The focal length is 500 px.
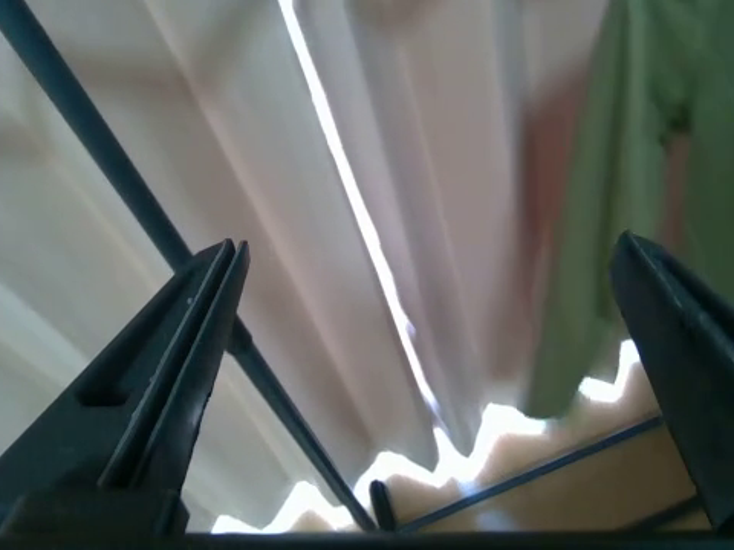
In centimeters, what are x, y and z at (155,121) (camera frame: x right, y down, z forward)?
(-21.1, -15.3, 50.8)

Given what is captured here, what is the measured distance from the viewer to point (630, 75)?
0.44m

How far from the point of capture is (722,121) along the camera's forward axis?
1.386 ft

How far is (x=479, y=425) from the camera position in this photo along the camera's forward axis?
1.09m

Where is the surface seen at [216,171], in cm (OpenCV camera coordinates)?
(-17.1, -11.8, 57.9)

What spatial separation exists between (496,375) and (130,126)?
79.5cm

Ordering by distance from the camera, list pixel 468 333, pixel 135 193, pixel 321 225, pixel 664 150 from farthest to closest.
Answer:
pixel 468 333, pixel 321 225, pixel 664 150, pixel 135 193

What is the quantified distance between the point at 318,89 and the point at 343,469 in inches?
31.66

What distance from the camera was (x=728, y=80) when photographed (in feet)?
1.31

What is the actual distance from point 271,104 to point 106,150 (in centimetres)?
22.3

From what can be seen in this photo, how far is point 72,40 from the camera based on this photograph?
1.420 ft

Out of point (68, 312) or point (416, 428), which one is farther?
point (416, 428)

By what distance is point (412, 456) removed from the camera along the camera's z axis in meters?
1.08

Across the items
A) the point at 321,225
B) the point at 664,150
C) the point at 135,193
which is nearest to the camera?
the point at 135,193

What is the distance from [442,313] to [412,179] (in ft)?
0.84

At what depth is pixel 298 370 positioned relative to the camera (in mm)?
817

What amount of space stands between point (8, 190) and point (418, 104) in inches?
17.36

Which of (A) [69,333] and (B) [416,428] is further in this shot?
(B) [416,428]

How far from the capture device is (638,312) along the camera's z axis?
14.4cm

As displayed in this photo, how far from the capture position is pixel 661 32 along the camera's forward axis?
0.40m

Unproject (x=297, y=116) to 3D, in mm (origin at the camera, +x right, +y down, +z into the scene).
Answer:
(-71, -163, 521)

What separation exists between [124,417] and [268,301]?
2.040 feet

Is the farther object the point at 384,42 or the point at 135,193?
the point at 384,42
